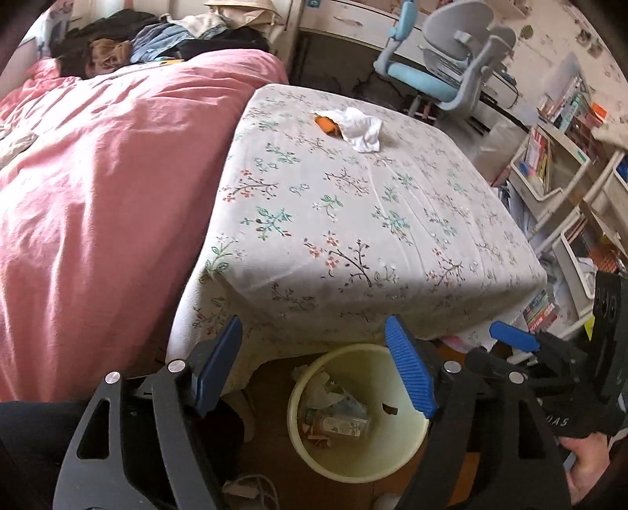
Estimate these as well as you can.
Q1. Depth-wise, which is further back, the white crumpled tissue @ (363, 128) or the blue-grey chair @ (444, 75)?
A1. blue-grey chair

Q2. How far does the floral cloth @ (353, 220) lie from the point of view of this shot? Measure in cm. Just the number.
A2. 22.9

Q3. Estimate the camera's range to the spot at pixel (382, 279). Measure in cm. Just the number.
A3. 20.1

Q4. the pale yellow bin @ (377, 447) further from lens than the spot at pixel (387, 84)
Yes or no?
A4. No.

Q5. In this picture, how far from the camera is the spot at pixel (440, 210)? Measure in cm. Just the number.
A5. 28.9

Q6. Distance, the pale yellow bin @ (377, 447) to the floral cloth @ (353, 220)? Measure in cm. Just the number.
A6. 40.0

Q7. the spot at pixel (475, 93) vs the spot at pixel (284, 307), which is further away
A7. spot at pixel (475, 93)

